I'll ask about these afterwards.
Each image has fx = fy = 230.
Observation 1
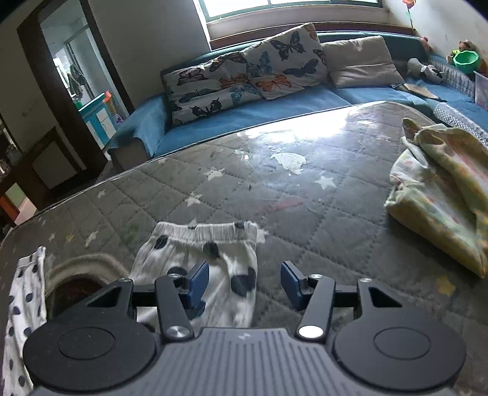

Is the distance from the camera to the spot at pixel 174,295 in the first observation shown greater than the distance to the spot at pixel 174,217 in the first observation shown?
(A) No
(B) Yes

A

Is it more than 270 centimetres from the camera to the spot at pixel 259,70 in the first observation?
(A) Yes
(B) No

B

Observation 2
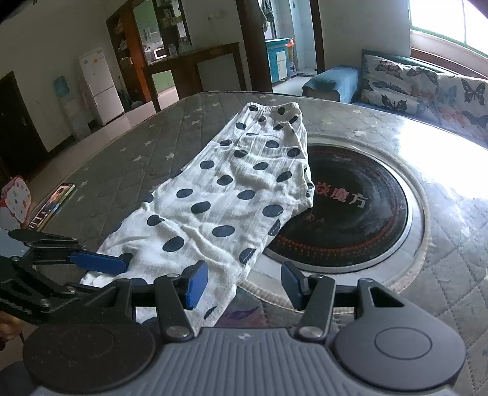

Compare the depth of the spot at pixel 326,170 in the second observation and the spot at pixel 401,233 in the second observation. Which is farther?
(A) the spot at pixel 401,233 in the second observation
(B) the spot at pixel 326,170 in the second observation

B

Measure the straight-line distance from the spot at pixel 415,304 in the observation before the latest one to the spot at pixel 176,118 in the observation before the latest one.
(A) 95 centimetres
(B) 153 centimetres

B

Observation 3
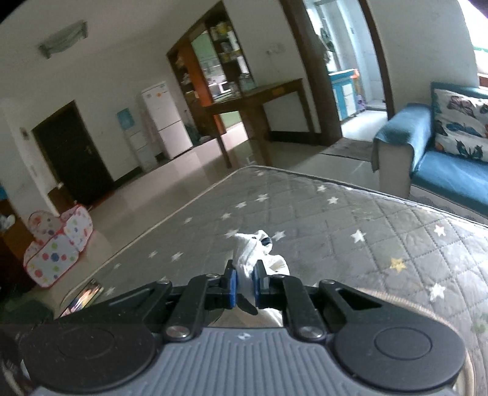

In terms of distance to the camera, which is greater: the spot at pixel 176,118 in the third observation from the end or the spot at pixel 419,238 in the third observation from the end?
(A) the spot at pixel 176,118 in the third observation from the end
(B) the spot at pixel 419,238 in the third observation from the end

A

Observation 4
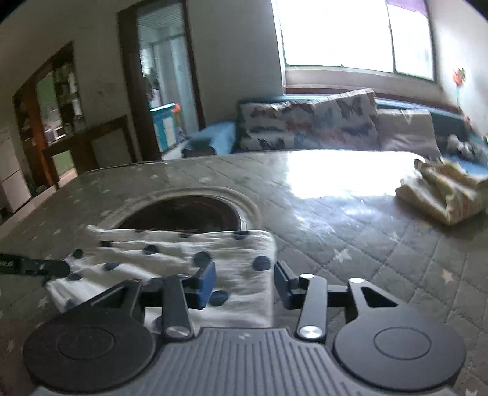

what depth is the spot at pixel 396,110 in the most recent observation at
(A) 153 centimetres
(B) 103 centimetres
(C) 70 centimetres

A

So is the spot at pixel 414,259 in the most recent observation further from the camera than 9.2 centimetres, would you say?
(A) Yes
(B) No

A

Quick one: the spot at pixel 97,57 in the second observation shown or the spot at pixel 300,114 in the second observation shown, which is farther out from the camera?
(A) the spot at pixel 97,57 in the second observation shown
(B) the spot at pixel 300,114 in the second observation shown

A

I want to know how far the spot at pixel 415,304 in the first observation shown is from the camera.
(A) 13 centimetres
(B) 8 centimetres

A

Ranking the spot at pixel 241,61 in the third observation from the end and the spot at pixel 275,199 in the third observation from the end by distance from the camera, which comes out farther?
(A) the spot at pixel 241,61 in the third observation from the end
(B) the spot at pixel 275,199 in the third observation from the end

A

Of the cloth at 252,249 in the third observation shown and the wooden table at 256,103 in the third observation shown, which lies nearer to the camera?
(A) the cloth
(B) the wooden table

A

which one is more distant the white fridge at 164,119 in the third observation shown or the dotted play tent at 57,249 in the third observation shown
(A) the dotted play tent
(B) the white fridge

B

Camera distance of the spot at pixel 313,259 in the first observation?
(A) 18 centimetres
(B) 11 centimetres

A

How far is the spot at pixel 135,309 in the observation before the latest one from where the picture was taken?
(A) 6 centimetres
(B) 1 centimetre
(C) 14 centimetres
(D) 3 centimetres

A

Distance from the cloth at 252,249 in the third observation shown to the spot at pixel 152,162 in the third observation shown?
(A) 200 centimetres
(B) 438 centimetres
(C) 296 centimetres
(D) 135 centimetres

B

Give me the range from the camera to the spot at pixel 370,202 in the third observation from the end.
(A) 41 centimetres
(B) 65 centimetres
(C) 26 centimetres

C

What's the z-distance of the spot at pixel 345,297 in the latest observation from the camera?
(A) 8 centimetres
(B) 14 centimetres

A

